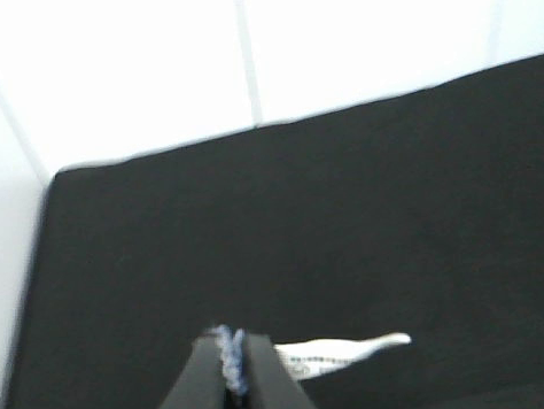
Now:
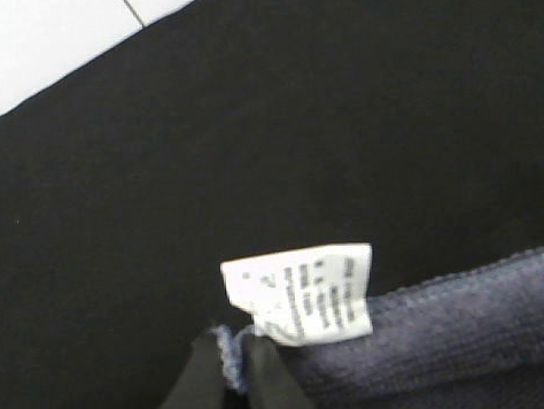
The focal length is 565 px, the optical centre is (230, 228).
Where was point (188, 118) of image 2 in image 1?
[293, 210]
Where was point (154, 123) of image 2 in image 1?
[259, 207]
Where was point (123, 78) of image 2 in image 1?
[229, 164]
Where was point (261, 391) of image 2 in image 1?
on the gripper
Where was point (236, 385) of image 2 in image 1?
on the gripper
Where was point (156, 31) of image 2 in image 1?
[263, 135]
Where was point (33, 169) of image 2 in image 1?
[133, 217]
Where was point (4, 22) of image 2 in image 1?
[154, 93]
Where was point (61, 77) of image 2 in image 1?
[168, 148]
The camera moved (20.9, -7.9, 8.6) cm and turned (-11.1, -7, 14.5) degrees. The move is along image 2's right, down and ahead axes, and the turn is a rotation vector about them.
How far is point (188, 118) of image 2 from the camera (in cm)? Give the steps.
Match in image 1: (293, 210)
Lens distortion: small
Corrected for the turn = (293, 210) rotated by (11.1, 7, -14.5) degrees = (345, 73)
Parallax in x = 345 - 188 = 157 px
Pixels from centre = 345 - 230 = 115 px
Depth = (focal length * move right - pixels from centre * move ahead) / parallax = (565 * 20.9 - 115 * 8.6) / 157 = (11808.5 - 989) / 157 = 10819.5 / 157 = 68.9 cm
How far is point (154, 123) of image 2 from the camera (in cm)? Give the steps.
Match in image 1: (259, 207)
Lens distortion: small
Corrected for the turn = (259, 207) rotated by (11.1, 7, -14.5) degrees = (310, 79)
Parallax in x = 310 - 154 = 156 px
Pixels from centre = 310 - 230 = 80 px
Depth = (focal length * move right - pixels from centre * move ahead) / parallax = (565 * 20.9 - 80 * 8.6) / 156 = (11808.5 - 688) / 156 = 11120.5 / 156 = 71.3 cm
